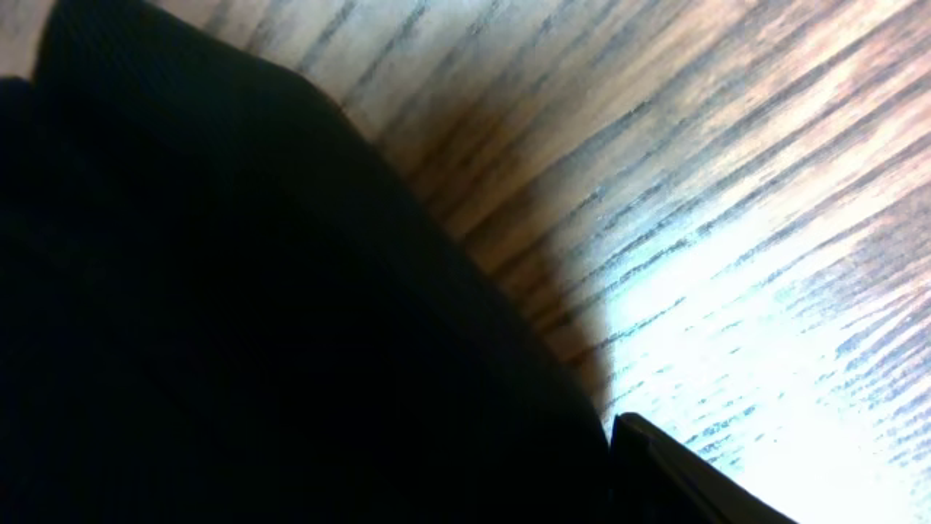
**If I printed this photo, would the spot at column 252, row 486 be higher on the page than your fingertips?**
No.

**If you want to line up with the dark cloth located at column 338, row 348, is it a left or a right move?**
Left.

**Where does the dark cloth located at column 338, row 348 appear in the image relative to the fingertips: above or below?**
Above.

